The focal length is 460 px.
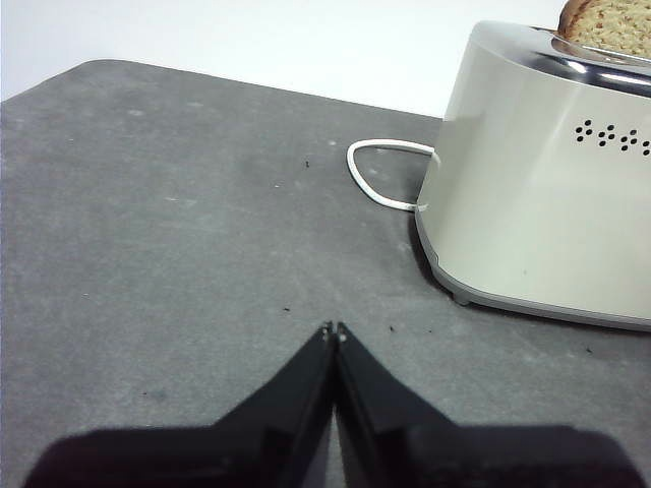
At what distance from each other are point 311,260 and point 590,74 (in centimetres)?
22.3

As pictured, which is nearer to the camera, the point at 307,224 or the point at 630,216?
the point at 630,216

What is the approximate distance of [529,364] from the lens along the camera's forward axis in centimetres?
31.3

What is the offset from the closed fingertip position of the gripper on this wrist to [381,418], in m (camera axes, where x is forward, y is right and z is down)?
(-0.053, 0.009, 0.003)

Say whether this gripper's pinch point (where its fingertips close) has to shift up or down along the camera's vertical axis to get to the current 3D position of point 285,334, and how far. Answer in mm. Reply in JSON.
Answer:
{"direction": "down", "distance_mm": 32}

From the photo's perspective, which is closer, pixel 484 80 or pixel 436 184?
pixel 484 80

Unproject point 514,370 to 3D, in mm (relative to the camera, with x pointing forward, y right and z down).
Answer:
(305, 119, 83)

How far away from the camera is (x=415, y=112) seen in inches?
30.38

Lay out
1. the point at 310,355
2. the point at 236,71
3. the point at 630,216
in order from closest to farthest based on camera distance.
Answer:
the point at 310,355
the point at 630,216
the point at 236,71

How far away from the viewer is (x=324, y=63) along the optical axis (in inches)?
28.79

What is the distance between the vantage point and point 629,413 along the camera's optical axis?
0.955 feet

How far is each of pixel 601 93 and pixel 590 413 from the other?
0.190m

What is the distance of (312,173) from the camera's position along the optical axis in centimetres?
50.4

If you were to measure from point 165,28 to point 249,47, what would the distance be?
0.127 metres

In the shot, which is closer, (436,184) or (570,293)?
(570,293)

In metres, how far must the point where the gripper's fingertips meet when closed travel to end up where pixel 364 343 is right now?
0.176

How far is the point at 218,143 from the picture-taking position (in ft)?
1.729

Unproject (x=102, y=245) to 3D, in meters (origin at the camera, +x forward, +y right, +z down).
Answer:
(0.343, -0.171, 0.001)

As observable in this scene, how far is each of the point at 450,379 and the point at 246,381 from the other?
0.412 feet

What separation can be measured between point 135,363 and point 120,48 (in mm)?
623

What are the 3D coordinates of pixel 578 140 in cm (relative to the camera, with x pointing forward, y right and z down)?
(26.4, 13.9, -5.9)

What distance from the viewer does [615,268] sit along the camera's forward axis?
0.312 m

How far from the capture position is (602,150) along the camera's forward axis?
266mm

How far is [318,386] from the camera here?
94 mm

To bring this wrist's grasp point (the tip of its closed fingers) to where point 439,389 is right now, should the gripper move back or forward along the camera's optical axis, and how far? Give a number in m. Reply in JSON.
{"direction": "forward", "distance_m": 0.149}

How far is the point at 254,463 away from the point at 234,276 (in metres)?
0.294

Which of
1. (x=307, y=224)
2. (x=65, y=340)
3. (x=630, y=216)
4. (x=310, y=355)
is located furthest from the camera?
(x=307, y=224)
